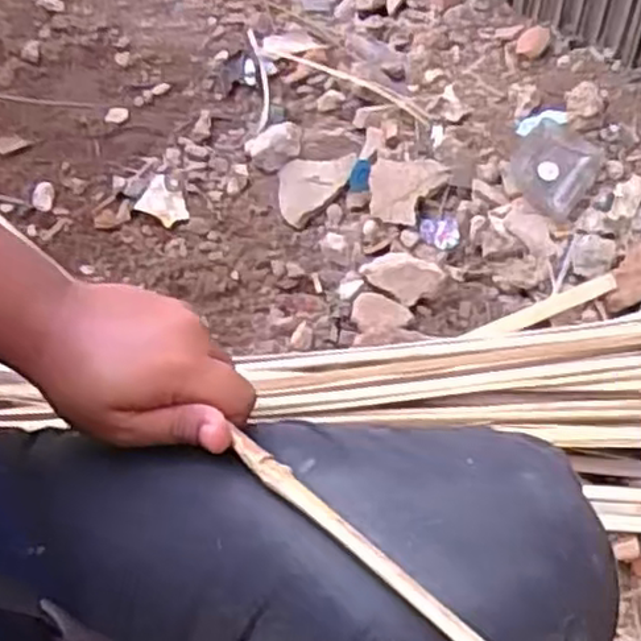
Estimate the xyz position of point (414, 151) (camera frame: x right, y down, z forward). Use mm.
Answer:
(116, -209, 1049)

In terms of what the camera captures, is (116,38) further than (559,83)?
Yes

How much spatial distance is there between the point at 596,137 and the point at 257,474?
0.773 m

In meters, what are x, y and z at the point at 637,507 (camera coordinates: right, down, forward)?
(0.294, 0.173, 0.787)

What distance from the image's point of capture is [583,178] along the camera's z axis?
1008 mm

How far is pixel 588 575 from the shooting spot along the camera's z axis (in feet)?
1.299

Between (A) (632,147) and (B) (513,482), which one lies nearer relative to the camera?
(B) (513,482)

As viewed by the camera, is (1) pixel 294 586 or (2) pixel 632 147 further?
(2) pixel 632 147

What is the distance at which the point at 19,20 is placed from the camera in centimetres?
134.2

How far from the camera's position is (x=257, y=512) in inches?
16.60

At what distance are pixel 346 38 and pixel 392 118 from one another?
0.209 meters

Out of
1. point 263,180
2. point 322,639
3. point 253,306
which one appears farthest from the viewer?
point 263,180

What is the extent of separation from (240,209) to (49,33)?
0.484 metres

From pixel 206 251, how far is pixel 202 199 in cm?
9.5

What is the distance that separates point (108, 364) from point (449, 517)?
18.7cm

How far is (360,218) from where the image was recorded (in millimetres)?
1050

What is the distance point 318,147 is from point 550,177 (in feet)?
1.043

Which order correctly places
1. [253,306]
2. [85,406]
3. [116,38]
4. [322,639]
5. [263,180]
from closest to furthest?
[322,639] → [85,406] → [253,306] → [263,180] → [116,38]

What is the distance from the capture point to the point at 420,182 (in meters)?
1.019

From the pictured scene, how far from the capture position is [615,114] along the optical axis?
1.043m

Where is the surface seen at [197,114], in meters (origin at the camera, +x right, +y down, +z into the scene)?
(-0.174, -0.291, 1.209)

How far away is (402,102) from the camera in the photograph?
111.7cm

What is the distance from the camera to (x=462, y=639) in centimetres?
36.0
